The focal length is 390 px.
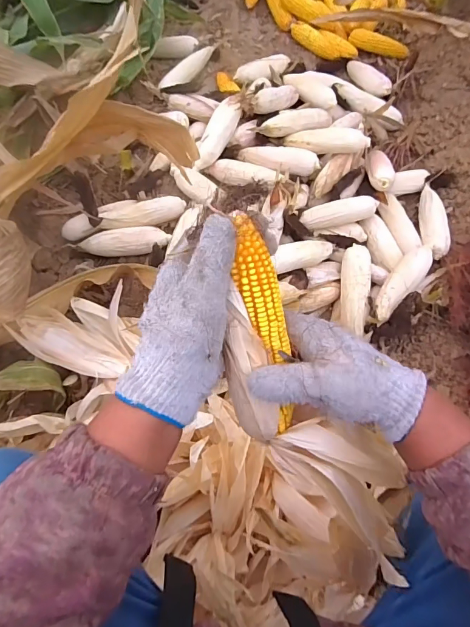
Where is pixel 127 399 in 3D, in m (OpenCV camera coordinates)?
(-0.074, 0.059, 0.277)

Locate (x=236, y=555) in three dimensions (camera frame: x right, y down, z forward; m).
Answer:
(0.002, 0.365, 0.614)

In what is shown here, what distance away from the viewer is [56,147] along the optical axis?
591 mm

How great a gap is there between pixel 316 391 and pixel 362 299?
56.7 cm

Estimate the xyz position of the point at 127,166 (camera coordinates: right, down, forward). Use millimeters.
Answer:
(-255, -348, 918)

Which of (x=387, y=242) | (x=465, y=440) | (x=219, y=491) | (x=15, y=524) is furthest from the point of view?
(x=387, y=242)

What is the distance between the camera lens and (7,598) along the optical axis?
0.235 metres

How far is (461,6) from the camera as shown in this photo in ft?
3.883

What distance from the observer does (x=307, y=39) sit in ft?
3.936

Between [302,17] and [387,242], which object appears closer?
[387,242]

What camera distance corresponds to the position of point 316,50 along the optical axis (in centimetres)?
120.0

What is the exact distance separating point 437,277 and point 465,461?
2.269 ft

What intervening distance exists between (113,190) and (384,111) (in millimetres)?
726

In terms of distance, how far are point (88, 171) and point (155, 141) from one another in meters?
0.395

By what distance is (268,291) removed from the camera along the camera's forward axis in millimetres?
298

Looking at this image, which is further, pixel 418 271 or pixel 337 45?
pixel 337 45

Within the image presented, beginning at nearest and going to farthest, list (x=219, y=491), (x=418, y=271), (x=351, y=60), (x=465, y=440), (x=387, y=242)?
1. (x=465, y=440)
2. (x=219, y=491)
3. (x=418, y=271)
4. (x=387, y=242)
5. (x=351, y=60)

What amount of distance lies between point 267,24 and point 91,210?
88.7 cm

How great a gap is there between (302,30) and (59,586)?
145.2 cm

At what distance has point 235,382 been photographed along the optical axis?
12.84 inches

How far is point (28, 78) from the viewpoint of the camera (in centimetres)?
64.0

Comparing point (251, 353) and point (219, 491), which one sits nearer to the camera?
point (251, 353)

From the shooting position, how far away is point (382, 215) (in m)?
0.931
